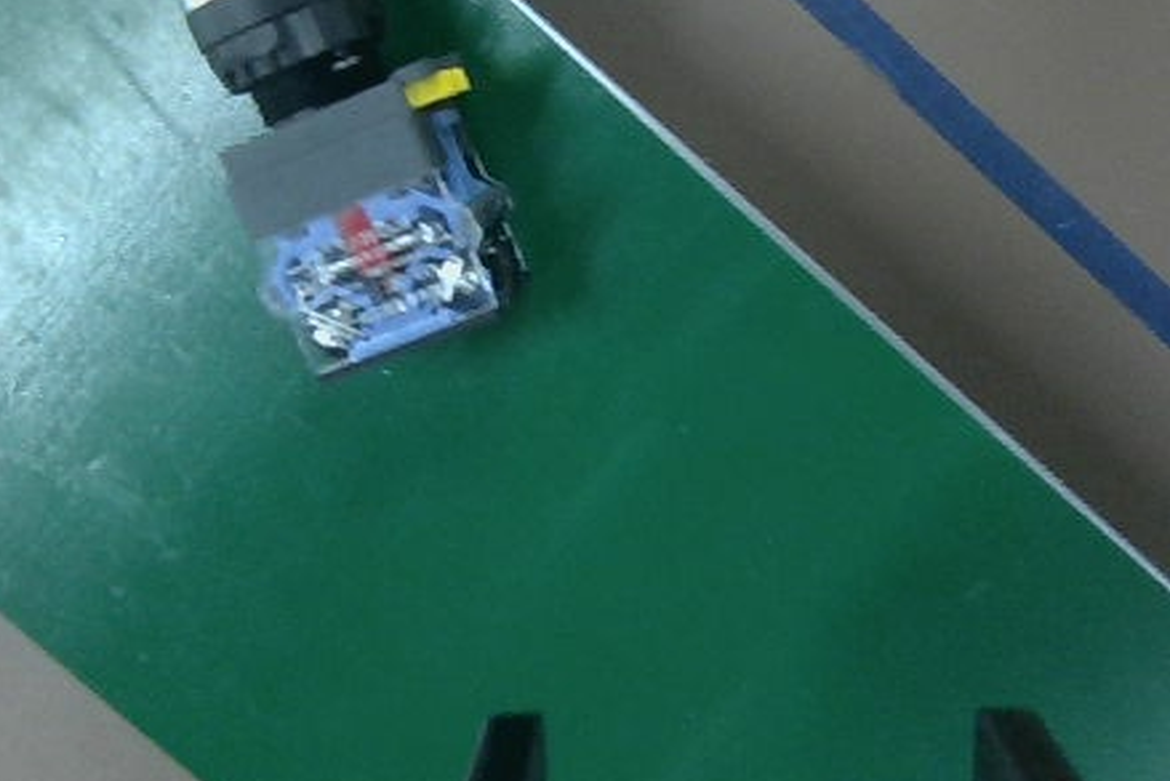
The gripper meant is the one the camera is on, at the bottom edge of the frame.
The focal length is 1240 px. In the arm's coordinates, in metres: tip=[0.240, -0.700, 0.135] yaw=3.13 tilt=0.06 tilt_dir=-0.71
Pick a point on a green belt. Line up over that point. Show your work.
Green belt: pixel (688, 545)
Where the gripper would land: (750, 621)
Error right in the image: about -0.011 m
Error up in the image: about 0.015 m
Image right, in the arm's axes = (cos(yaw), sin(yaw)) = (cos(3.13), sin(3.13)) = (-1.000, 0.012)
Image up, in the arm's axes = (-sin(yaw), cos(yaw)) = (-0.012, -1.000)
Move = error right * image right + error up * image up = -0.011 * (-1.000, 0.012) + 0.015 * (-0.012, -1.000) = (0.011, -0.015) m
Target = tip + move = (0.240, -0.700) + (0.011, -0.015) = (0.251, -0.715) m
Length of the move = sqrt(0.011^2 + (-0.015)^2) = 0.019 m
Already lined up (within 0.02 m)? 0.019 < 0.02, so yes
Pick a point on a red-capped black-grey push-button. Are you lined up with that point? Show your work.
Red-capped black-grey push-button: pixel (345, 161)
Where the gripper would land: (750, 621)
Error right in the image: about -0.063 m
Error up in the image: about 0.083 m
Image right, in the arm's axes = (cos(yaw), sin(yaw)) = (cos(3.13), sin(3.13)) = (-1.000, 0.012)
Image up, in the arm's axes = (-sin(yaw), cos(yaw)) = (-0.012, -1.000)
Move = error right * image right + error up * image up = -0.063 * (-1.000, 0.012) + 0.083 * (-0.012, -1.000) = (0.062, -0.084) m
Target = tip + move = (0.240, -0.700) + (0.062, -0.084) = (0.302, -0.784) m
Length of the move = sqrt(0.062^2 + (-0.084)^2) = 0.104 m
Lined up (within 0.02 m)? 0.104 >= 0.02, so no
